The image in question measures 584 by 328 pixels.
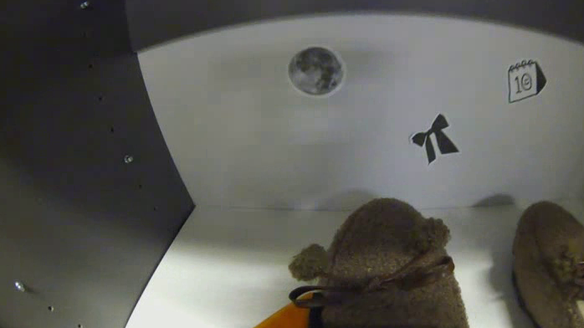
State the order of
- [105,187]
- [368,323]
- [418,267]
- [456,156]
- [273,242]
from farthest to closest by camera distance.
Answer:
[273,242] → [456,156] → [105,187] → [418,267] → [368,323]

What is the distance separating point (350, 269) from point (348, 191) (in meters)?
0.128

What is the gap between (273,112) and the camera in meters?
0.213

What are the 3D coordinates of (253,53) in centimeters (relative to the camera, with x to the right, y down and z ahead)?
(-3.1, -9.3, 18.4)

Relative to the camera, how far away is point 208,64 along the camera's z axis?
0.195 m

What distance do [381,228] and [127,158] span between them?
0.696 feet

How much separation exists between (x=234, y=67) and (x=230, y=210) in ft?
0.582

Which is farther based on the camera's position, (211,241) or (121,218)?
(211,241)

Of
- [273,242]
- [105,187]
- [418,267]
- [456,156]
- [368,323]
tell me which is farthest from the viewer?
[273,242]

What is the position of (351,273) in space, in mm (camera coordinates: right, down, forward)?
(30, 64, 125)

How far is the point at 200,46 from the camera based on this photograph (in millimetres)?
186

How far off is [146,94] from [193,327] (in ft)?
0.773

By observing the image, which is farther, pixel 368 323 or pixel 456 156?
pixel 456 156

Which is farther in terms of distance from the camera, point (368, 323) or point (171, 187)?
point (171, 187)

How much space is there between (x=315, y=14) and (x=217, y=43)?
0.254 ft

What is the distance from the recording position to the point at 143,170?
0.226 meters

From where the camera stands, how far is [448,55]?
15.6 cm

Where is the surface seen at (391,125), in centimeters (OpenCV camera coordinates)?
(7.8, -3.6, 20.1)

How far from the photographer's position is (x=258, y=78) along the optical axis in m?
0.196

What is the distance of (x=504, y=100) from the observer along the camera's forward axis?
0.535 feet

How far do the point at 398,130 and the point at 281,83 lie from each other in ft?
0.336

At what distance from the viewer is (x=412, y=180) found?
22.9 cm

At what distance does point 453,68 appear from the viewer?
160mm
